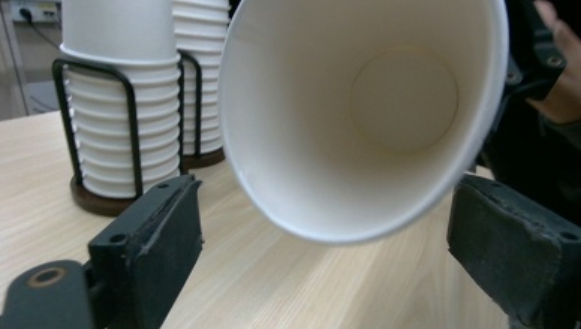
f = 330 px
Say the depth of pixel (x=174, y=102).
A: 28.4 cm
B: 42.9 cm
A

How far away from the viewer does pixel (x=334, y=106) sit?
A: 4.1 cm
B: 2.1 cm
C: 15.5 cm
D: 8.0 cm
C

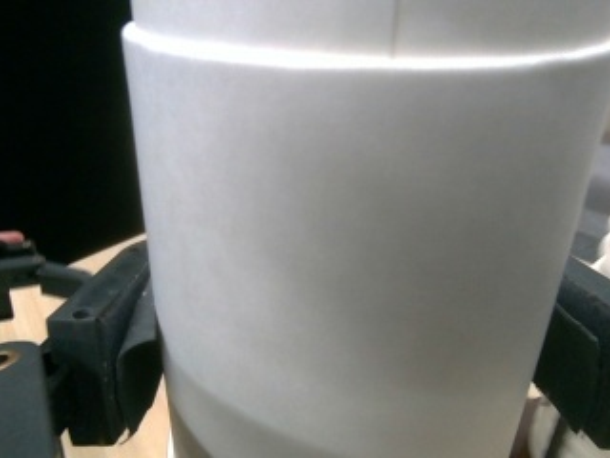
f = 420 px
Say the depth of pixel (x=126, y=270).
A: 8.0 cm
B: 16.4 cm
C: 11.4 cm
A

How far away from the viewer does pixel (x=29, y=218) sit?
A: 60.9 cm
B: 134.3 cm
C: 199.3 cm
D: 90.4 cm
D

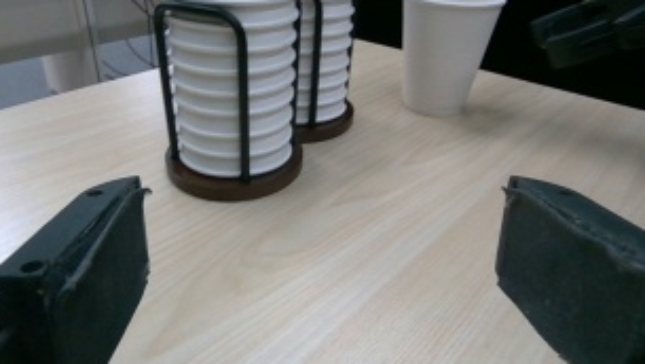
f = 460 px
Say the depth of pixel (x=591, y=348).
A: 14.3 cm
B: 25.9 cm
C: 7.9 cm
C

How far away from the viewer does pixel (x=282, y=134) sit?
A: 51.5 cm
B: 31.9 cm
B

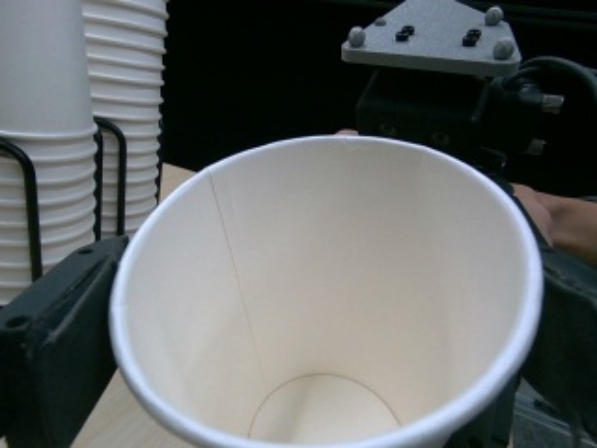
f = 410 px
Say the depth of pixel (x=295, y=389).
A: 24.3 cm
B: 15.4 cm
B

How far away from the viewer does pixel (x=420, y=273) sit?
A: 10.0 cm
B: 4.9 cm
A

